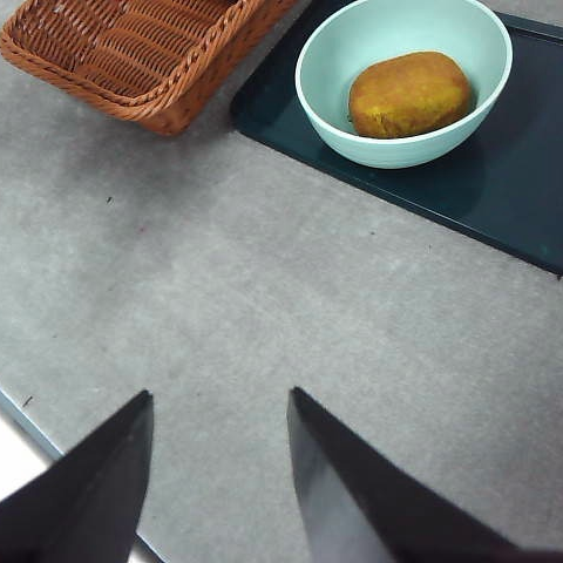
> If this photo were printed on thin paper and viewed from the back against a light, which side would the dark rectangular plate @ (507,188) be on, right or left?
Left.
> If the camera panned left, would the dark rectangular plate @ (507,188)'s distance from the centre of the view grow?
Yes.
